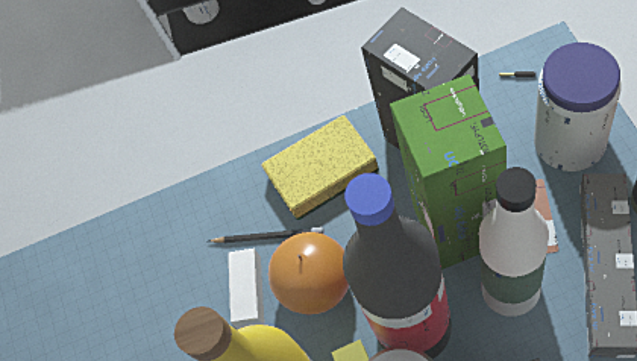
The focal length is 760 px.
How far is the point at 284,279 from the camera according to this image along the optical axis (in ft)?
2.411

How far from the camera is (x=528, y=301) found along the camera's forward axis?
707 mm

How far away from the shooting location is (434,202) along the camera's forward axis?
64.2cm

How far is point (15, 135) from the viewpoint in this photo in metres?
1.808

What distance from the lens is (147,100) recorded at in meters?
1.782

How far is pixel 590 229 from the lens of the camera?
72.2cm

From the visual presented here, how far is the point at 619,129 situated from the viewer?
80.8 cm

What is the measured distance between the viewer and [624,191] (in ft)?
2.405

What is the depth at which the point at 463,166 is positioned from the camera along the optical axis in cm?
60.3
